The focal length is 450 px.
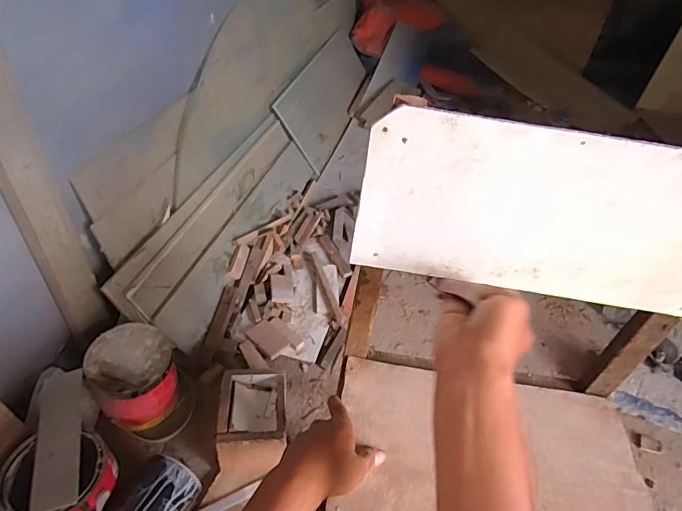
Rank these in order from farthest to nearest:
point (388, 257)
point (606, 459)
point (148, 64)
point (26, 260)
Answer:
point (148, 64) → point (26, 260) → point (606, 459) → point (388, 257)

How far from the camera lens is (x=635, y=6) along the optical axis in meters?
2.103

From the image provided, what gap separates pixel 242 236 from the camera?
1221 millimetres

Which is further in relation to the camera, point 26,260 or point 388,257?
point 26,260

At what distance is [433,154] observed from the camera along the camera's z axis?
1.205 feet

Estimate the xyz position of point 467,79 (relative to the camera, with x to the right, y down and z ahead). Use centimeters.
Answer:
(64.1, -88.9, 227.6)

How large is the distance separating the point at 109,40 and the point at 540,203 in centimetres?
91.5

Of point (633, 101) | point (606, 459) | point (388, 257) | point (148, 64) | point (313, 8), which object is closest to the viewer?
point (388, 257)

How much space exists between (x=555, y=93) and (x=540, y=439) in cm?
241.0

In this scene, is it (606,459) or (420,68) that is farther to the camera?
(420,68)

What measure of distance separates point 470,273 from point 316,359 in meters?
0.680

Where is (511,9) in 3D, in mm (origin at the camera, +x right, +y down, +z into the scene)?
(909, -1312, 2398)

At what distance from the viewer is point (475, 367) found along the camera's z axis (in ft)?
1.099

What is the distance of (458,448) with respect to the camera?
0.317 metres

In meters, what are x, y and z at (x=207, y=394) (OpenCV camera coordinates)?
(-0.289, 0.302, 0.973)

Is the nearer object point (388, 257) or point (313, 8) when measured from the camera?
point (388, 257)

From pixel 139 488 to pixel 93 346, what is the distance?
0.285 meters

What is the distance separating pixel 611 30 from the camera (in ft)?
7.236

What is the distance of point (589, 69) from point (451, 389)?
8.379 feet

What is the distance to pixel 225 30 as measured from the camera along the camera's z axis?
1.221m

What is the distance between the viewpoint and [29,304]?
2.618 feet

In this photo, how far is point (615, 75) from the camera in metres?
2.246

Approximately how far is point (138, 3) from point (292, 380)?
0.870 meters
